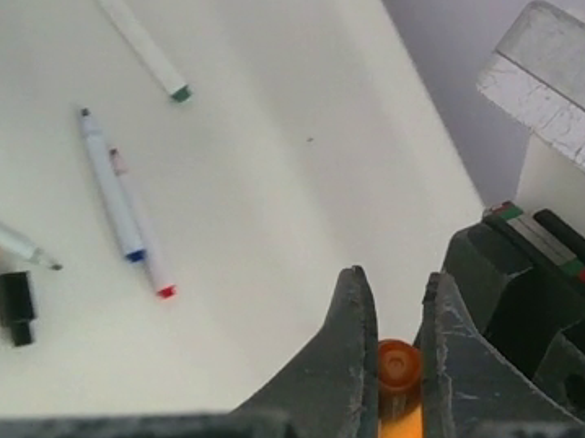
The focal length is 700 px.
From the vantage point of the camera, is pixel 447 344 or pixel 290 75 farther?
pixel 290 75

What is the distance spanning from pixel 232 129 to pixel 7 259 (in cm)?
16.6

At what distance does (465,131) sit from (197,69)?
12.67 inches

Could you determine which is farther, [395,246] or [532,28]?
[395,246]

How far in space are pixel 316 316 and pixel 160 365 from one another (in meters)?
0.12

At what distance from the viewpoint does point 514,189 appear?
669 mm

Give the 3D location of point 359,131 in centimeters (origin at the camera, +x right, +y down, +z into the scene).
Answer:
(5.4, -6.9, 54.8)

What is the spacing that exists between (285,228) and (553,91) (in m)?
0.34

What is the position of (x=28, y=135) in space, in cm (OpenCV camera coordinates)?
(-12.9, -4.2, 37.6)

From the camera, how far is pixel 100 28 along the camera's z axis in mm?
423

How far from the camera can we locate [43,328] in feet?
1.16

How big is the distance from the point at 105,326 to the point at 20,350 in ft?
0.14

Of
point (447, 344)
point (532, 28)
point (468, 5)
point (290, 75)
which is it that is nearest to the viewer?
point (447, 344)

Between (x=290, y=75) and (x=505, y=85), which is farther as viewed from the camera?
(x=290, y=75)

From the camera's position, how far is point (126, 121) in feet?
1.36

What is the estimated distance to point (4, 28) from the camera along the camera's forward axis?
1.266 ft

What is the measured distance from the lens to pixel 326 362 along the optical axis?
0.316 feet

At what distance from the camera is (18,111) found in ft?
1.24

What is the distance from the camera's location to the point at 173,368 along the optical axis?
38.8cm

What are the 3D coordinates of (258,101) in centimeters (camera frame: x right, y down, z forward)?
(-2.1, -8.0, 48.6)

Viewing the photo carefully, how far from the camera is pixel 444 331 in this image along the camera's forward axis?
0.346 ft

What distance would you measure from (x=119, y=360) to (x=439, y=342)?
0.29m

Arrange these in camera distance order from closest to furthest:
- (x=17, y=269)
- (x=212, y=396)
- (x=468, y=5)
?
1. (x=17, y=269)
2. (x=212, y=396)
3. (x=468, y=5)
